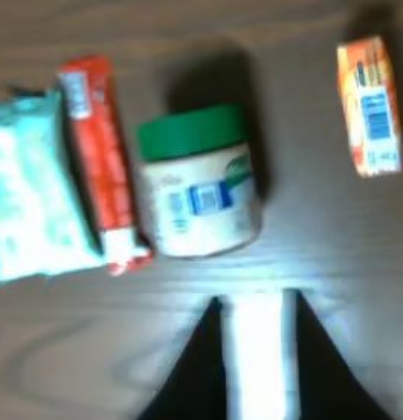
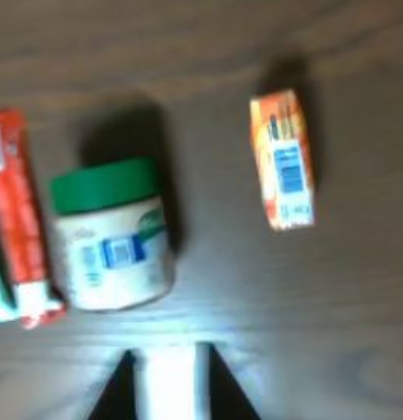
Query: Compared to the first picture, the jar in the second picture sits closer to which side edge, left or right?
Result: left
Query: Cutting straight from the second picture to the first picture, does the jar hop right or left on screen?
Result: right
